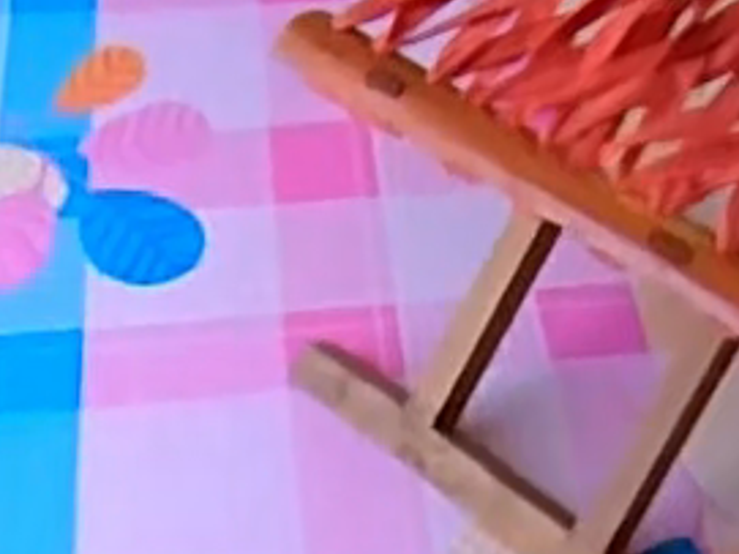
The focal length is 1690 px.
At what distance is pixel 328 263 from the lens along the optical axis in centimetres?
101.0

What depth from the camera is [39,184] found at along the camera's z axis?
1.046 meters

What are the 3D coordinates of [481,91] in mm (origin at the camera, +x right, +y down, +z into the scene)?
(50, -83, 749)

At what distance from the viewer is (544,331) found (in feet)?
3.180

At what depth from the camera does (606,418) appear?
918 mm

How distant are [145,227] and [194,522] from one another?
0.684 ft

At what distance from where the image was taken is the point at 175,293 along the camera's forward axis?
988 millimetres

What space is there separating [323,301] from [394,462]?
0.402 ft

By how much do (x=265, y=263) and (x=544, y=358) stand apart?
17.6 cm

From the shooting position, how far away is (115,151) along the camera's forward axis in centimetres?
107.0

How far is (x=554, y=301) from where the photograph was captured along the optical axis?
0.973m

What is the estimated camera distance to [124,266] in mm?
1000

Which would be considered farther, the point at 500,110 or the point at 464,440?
the point at 464,440

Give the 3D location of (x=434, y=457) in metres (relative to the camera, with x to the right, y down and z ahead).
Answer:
(0.035, 0.093, 0.886)

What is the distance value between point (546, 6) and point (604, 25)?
31 millimetres

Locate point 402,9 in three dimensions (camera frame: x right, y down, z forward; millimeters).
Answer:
(15, -124, 781)

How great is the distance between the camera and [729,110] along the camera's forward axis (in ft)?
2.374

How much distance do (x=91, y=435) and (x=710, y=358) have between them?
1.095 ft

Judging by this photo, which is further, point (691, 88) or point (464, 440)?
point (464, 440)

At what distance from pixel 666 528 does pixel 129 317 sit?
0.323 meters
